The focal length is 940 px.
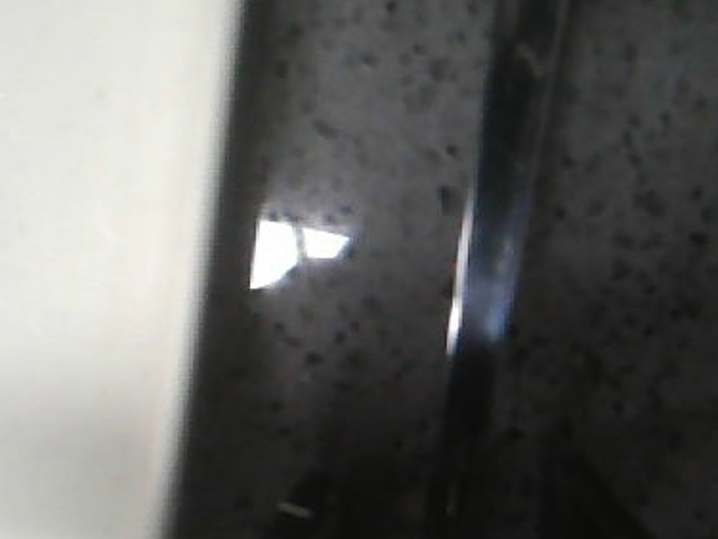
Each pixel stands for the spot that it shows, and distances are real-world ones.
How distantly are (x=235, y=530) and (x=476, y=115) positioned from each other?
6.3 centimetres

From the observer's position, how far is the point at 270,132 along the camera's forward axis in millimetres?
115

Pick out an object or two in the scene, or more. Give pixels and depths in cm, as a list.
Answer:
- shiny metal handle (487, 230): 11.4 cm

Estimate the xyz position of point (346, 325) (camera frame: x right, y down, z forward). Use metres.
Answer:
(-0.002, 0.007, 0.120)

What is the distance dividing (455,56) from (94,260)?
0.051 m

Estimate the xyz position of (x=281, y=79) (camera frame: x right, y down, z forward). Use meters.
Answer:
(-0.009, -0.023, 0.113)

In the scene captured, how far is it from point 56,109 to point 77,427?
4.0cm

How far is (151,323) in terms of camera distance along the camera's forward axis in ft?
0.392

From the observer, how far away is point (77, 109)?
0.115 m

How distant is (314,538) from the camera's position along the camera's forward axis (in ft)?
0.312

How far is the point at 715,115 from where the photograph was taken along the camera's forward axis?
0.110 metres

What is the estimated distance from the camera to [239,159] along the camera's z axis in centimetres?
11.6

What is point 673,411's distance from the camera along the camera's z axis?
118 mm

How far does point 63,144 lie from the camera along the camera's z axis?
11.6cm

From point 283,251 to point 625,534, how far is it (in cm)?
5.3
